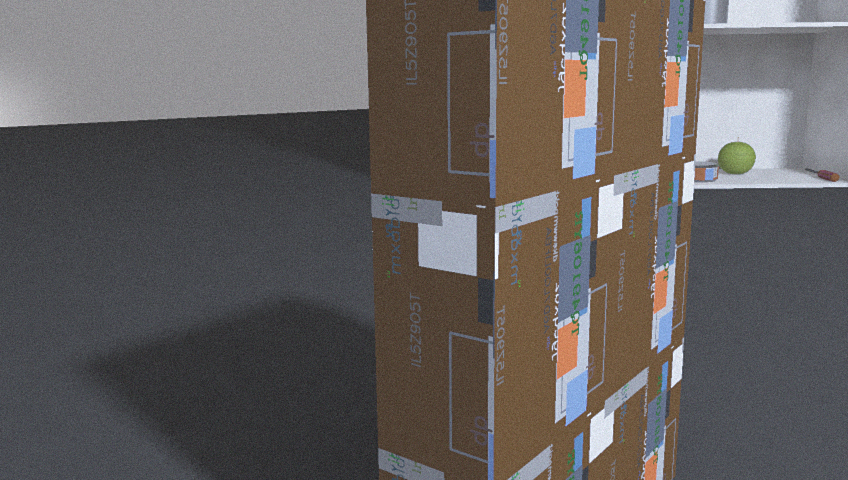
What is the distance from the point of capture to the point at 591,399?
32.3 cm

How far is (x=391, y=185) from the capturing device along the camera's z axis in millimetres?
267

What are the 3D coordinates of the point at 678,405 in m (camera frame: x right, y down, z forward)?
(0.142, 0.093, 0.421)

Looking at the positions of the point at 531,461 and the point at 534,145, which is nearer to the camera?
the point at 534,145

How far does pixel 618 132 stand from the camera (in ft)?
1.023

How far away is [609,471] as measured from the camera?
0.349m

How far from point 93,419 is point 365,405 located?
0.186 m

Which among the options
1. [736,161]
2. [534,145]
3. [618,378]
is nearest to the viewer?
[534,145]

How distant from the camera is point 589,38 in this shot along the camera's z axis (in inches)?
11.04

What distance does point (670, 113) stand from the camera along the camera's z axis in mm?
357

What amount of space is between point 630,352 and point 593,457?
0.053m

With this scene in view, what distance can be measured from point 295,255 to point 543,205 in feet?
2.459

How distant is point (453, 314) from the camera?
0.260 m

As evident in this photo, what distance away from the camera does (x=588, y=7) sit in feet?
0.908

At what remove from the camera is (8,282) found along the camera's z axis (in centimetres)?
87.2

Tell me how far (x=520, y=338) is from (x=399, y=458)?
70mm

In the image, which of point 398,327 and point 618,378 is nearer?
point 398,327

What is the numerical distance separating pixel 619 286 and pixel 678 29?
0.125 m

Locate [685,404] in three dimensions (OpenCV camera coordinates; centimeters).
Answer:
(18.3, 11.5, 52.7)

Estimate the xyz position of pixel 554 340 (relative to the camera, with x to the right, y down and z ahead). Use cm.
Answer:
(5.0, 3.8, 28.7)

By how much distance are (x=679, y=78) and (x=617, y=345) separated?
0.432ft

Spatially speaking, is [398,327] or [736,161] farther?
[736,161]

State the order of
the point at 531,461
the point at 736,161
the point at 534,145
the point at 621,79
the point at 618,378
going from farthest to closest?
1. the point at 736,161
2. the point at 618,378
3. the point at 621,79
4. the point at 531,461
5. the point at 534,145
